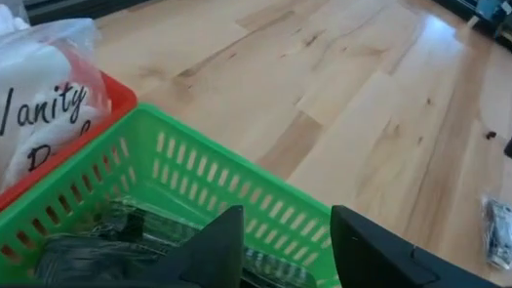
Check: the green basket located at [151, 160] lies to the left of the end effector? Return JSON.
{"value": true}
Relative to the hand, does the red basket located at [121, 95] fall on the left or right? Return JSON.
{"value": "left"}
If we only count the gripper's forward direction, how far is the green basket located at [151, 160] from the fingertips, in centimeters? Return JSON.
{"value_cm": 8.4}
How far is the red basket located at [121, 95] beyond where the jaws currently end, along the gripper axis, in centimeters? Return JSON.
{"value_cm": 7.9}
